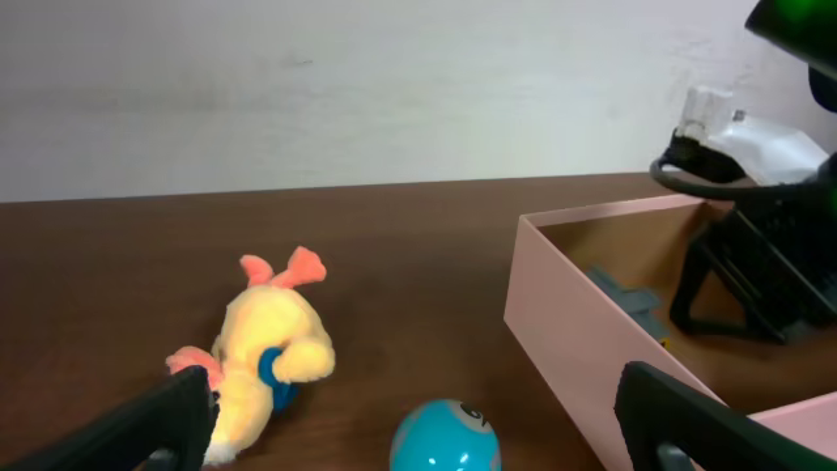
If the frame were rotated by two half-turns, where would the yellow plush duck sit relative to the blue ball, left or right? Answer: Left.
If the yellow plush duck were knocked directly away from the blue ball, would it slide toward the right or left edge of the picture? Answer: Left.
